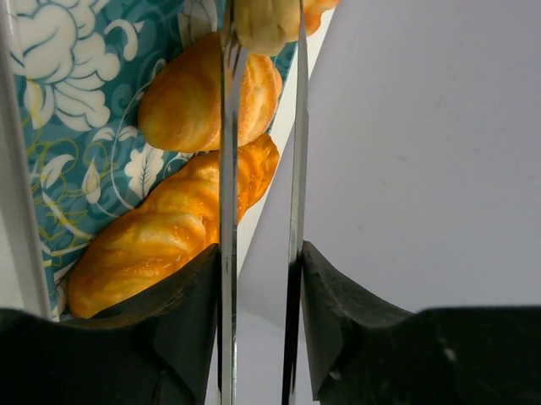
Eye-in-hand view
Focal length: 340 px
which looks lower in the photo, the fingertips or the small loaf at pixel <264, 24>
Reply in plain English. The fingertips are lower in the photo.
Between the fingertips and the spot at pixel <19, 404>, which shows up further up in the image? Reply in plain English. The fingertips are further up in the image.
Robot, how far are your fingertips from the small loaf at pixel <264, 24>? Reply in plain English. Straight-line range from the fingertips to the small loaf at pixel <264, 24>: 102 millimeters.
